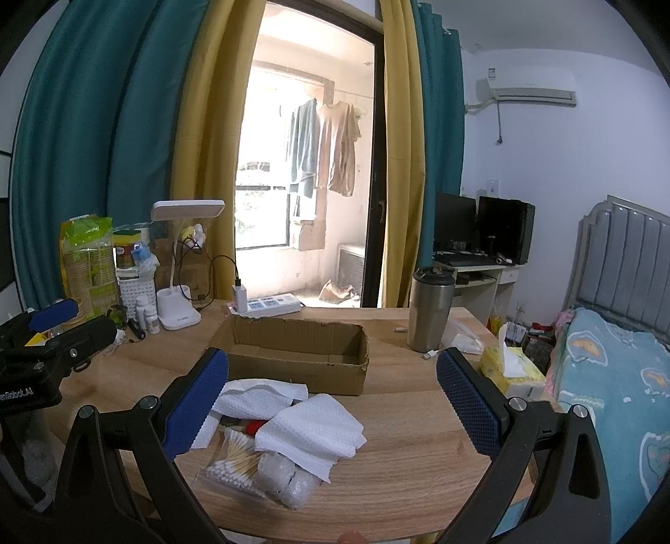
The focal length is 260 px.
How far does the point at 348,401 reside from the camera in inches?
14.38

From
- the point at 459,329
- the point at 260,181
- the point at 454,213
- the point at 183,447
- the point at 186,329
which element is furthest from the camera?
the point at 260,181

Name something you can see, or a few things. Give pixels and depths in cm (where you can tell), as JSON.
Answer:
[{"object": "white cloths", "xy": [289, 414], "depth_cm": 25.1}, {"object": "cardboard box", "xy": [293, 356]}, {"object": "wooden table", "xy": [411, 456], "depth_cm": 25.6}]

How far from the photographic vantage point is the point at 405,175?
3.504ft

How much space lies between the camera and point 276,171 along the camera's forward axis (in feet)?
7.122

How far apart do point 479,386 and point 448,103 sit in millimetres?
1953

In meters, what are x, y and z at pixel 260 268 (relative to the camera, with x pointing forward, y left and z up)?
(2.581, 0.719, 0.058)

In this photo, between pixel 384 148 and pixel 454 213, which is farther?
pixel 454 213

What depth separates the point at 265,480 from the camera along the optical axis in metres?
0.187

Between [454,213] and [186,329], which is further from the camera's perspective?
[454,213]

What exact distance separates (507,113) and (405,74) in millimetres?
1382

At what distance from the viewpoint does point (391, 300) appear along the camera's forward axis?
3.961ft

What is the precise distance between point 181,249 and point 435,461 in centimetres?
67.2

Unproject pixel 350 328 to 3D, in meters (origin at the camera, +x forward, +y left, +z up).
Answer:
(0.474, -0.037, -0.102)

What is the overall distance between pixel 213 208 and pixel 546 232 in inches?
85.68

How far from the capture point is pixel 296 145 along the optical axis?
1.743 m

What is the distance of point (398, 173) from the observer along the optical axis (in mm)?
1065

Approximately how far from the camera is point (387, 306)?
4.019ft
